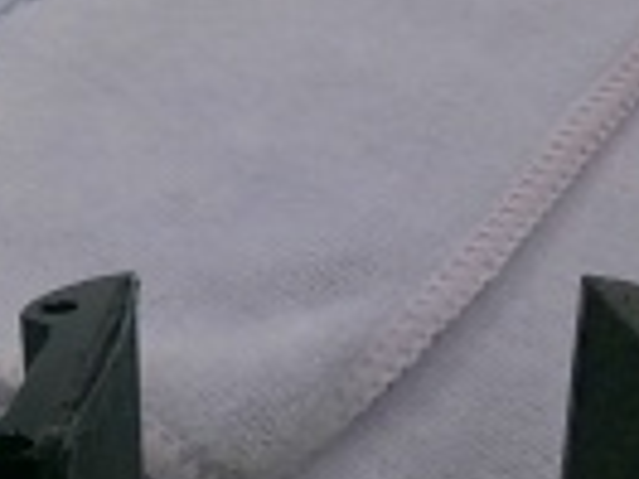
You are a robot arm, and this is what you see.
Measured from the camera, the spot at pixel <525, 60> is 6.8 inches away.
From the lens, the spot at pixel <55, 326> is about 3.6 inches away.
Depth comparison of the spot at pixel <365, 36> and the spot at pixel <520, 389>: the farther is the spot at pixel <365, 36>.
The spot at pixel <530, 2> has a depth from the camera of 7.1 inches.
The distance between the lens and the spot at pixel <442, 234> is 6.0 inches.
Looking through the camera, the spot at pixel <31, 108> is about 6.7 inches away.
Straight-line distance, the spot at pixel <520, 389> to the spot at pixel <525, 60>: 2.3 inches.
